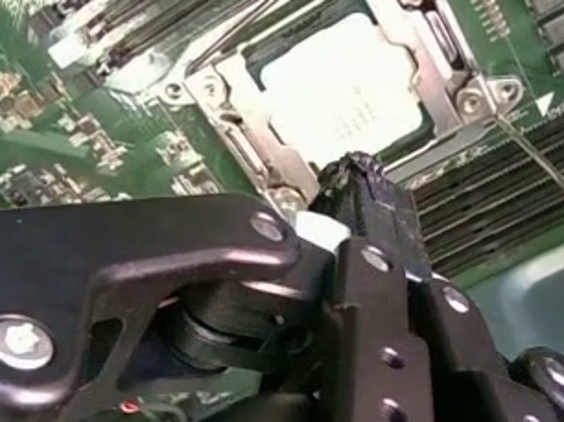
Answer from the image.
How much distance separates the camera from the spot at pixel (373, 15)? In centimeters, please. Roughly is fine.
23 cm
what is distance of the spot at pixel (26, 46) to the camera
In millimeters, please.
242 mm
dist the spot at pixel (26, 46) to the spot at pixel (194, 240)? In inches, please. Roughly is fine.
7 in
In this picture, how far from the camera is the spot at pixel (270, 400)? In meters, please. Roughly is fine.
0.09 m
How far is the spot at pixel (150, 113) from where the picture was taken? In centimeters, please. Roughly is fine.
25 cm
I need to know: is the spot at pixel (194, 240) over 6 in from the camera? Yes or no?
No
